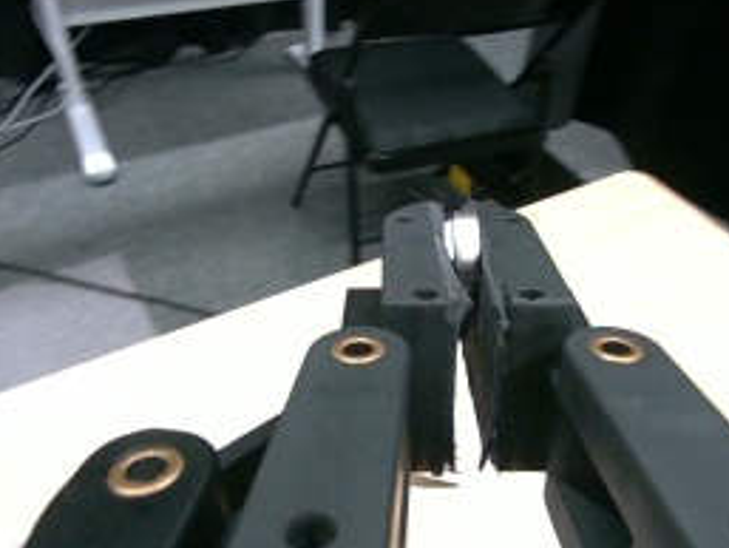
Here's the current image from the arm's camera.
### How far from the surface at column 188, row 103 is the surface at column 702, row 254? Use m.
1.70 meters

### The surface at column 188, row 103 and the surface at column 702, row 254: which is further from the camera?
the surface at column 188, row 103

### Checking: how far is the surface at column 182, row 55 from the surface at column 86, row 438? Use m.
1.97 meters

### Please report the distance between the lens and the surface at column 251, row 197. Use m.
1.63 meters

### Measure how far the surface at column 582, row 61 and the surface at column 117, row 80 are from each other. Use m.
1.44 meters

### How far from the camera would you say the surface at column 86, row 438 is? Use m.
0.41 meters

